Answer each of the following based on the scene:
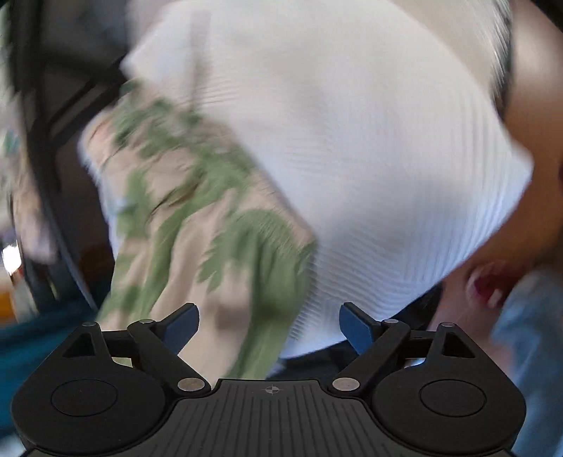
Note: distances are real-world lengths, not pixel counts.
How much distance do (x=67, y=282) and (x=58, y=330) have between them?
0.488 feet

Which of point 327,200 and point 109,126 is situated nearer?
point 327,200

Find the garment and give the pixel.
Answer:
(196, 225)

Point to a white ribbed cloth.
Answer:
(351, 159)

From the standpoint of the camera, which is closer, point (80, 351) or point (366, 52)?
point (80, 351)

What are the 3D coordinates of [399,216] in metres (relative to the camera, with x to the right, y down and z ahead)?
(0.072, -0.016, 0.133)

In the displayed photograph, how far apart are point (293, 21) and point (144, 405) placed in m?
0.21

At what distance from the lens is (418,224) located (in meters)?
0.13

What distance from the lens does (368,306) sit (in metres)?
0.17

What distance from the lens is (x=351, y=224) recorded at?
15.9 centimetres

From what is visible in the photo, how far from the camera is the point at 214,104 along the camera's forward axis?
21.7 cm

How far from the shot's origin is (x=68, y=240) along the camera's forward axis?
0.50 meters

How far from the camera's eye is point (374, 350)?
72 mm

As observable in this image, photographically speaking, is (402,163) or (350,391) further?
(402,163)

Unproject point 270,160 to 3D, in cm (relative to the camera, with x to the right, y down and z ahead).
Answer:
(0.1, -6.5, 19.7)

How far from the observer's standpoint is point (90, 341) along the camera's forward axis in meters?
0.07

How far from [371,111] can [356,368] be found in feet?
0.41

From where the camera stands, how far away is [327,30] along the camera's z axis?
0.11m

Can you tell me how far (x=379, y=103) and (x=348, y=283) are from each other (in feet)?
0.38
